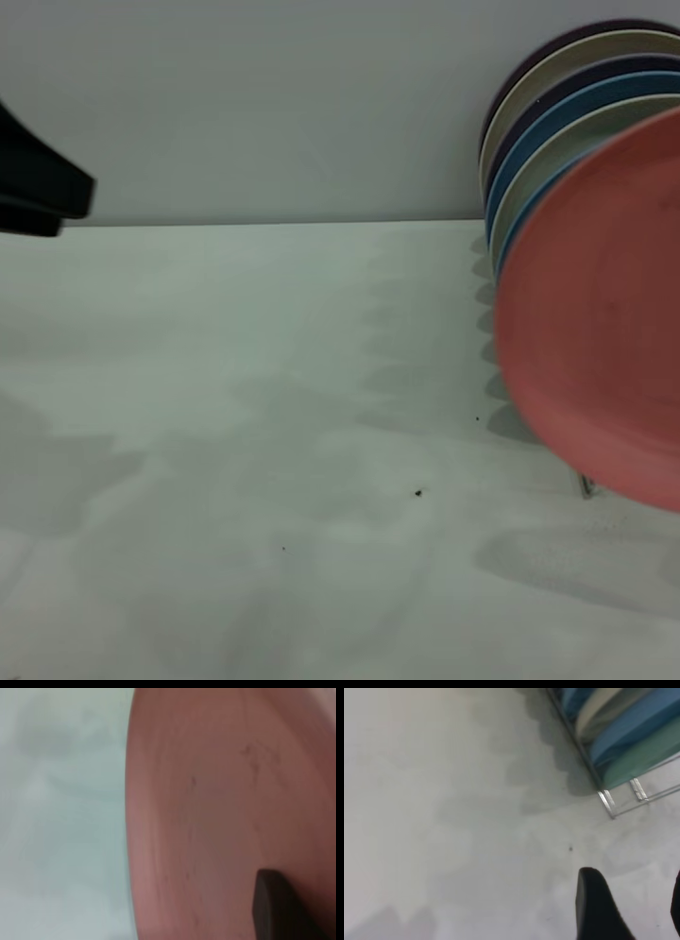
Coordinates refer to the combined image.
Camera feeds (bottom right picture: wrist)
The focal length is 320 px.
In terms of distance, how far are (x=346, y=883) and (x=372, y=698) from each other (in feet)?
0.545

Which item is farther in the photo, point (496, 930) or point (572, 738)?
point (572, 738)

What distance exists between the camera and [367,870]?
9.77 inches

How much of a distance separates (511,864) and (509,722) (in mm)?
175

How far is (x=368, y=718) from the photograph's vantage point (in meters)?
0.286

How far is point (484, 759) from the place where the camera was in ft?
1.145

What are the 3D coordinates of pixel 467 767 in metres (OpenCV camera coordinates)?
(-0.050, -0.052, 0.333)

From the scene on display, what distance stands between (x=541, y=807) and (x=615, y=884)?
14.1 centimetres

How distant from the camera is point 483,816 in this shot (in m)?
0.326

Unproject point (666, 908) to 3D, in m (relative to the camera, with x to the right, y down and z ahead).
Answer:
(0.212, 0.128, 0.457)

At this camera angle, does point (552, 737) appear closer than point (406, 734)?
No

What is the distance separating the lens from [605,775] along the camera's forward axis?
1.351 ft

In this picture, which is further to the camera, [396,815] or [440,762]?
[440,762]

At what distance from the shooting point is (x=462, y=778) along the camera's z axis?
0.326 m

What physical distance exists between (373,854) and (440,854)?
5.5 centimetres

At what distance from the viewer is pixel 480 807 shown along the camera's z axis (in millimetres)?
327

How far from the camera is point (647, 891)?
44.6cm
